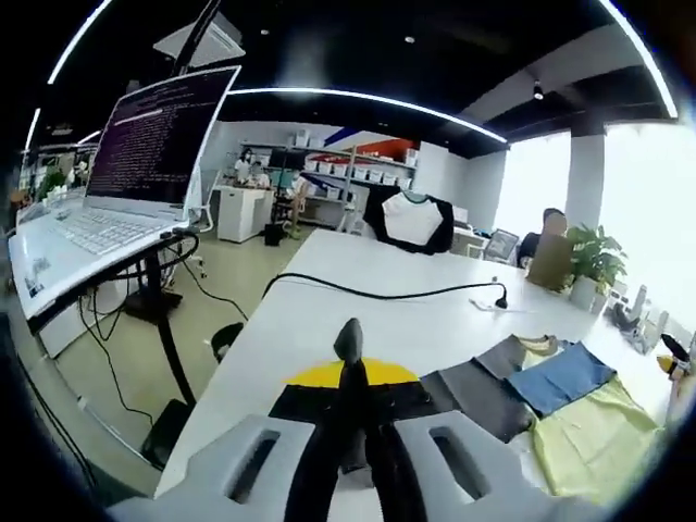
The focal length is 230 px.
**Question:** Say which is nearer to the lens: pixel [224, 263] or pixel [429, 330].
**Answer:** pixel [429, 330]

**Question:** Report the depth value at pixel [331, 154]. (in m) No need to be exact. Number only.
**Answer:** 4.8

**Question:** What's the camera's distance to pixel [264, 85] (m)? No need to be exact. Number only.
**Answer:** 3.1

**Question:** what is distance of pixel [500, 119] to the camera
(in m) No need to be exact. Number only.
**Answer:** 2.8

**Question:** Distance of pixel [534, 172] from the lens (m)? No need to be exact. Number only.
**Answer:** 2.7

